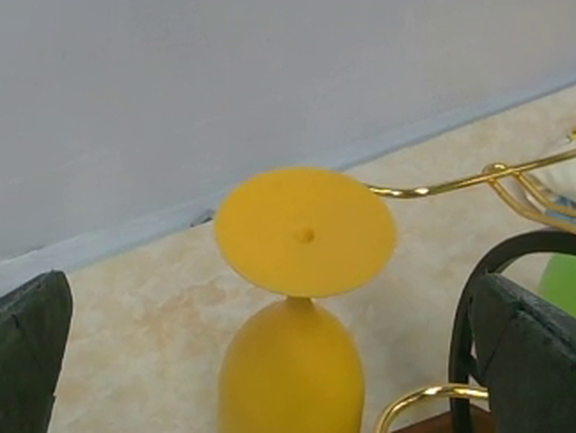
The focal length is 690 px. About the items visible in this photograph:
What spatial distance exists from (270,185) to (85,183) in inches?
13.47

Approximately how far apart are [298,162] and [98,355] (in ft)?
0.938

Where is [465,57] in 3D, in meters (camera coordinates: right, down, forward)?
(0.187, -0.168, 0.736)

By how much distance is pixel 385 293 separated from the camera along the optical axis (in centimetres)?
59.8

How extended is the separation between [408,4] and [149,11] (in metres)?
0.256

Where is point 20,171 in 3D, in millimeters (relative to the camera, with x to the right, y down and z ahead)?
(-221, -37, 563)

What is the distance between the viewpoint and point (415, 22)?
67.1 centimetres

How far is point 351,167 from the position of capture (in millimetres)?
717

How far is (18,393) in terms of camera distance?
119 mm

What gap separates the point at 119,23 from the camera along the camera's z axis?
0.523 m

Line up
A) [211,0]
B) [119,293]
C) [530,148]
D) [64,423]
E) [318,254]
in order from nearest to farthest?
[318,254] < [64,423] < [211,0] < [119,293] < [530,148]

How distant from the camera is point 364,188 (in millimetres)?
304

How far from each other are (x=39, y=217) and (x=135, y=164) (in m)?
0.096

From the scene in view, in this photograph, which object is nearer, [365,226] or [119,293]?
[365,226]

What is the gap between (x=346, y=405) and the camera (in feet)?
1.125

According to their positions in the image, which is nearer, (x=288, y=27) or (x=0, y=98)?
(x=0, y=98)

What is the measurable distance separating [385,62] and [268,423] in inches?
17.37

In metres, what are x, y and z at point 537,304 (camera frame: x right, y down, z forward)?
(0.044, 0.015, 0.124)

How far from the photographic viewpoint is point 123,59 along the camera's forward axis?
544mm

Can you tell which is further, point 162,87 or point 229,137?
point 229,137

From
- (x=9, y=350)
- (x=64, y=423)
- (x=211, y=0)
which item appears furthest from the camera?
(x=211, y=0)

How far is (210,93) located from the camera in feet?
1.994

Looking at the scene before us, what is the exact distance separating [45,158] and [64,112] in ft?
0.149
